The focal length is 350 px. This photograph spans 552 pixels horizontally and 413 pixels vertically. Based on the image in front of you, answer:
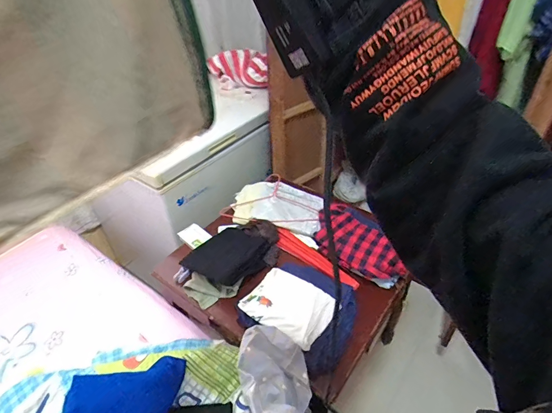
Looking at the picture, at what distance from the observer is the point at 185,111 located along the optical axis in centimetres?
33.3

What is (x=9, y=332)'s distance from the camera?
1120 millimetres

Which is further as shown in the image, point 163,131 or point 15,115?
point 163,131

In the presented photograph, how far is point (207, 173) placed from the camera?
1.35 metres

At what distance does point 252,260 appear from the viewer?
1.08 meters

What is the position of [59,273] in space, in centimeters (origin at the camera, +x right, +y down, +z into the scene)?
(-80.6, 24.8, 130.2)

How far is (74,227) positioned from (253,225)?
103.4cm

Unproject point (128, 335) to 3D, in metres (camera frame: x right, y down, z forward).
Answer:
(-0.445, 0.390, 1.058)

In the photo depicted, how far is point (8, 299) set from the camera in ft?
3.97

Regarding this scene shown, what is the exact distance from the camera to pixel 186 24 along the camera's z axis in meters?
0.30

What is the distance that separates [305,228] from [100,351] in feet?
2.34

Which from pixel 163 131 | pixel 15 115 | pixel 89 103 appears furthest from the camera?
pixel 163 131

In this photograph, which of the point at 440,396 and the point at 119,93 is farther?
the point at 440,396

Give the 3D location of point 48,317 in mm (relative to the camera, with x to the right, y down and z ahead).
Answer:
(-752, 366, 1156)

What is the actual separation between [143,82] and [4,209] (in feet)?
0.47

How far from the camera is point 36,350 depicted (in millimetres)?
1060

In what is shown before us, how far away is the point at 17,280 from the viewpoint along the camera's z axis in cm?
127.3

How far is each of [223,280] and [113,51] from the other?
2.686 ft

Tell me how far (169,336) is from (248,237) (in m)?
0.39

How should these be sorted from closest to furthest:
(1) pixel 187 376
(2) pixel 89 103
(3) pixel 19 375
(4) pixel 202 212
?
1. (2) pixel 89 103
2. (1) pixel 187 376
3. (3) pixel 19 375
4. (4) pixel 202 212

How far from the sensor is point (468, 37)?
122.4cm

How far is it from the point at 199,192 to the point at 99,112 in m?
1.07
